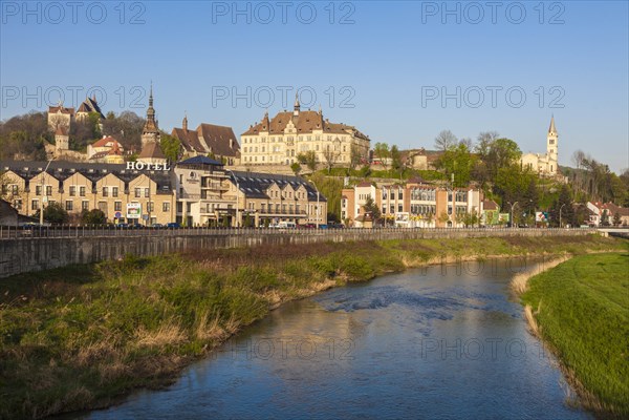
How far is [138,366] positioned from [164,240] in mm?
27181

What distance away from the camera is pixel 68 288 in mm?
37031

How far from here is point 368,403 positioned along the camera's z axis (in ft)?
82.1

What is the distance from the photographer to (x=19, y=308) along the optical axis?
31.1m

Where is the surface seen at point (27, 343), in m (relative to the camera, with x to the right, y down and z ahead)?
(-10.99, 5.12, 25.77)

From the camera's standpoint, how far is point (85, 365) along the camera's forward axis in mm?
25125

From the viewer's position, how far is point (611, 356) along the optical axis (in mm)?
29594

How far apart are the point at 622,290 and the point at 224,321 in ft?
101

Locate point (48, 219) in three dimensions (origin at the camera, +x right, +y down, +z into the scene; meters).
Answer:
(-28.58, 1.07, 72.31)

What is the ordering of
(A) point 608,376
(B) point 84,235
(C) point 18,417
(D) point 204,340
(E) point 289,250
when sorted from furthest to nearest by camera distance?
(E) point 289,250 > (B) point 84,235 > (D) point 204,340 > (A) point 608,376 > (C) point 18,417

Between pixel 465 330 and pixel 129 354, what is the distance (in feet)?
64.9

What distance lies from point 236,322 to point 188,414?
12852 mm

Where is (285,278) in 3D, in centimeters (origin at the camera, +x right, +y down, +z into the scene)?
(-217, 516, 5056)

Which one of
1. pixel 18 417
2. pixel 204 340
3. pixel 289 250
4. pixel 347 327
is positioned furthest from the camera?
pixel 289 250

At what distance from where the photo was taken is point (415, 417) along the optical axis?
934 inches

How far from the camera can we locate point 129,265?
45.9 m

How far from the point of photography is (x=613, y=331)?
33812mm

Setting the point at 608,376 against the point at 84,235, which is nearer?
the point at 608,376

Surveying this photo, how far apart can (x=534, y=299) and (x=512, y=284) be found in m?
9.90

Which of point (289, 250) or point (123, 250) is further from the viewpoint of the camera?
point (289, 250)

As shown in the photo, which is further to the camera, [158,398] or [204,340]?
[204,340]

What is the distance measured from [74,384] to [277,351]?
11065mm

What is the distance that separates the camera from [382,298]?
1937 inches
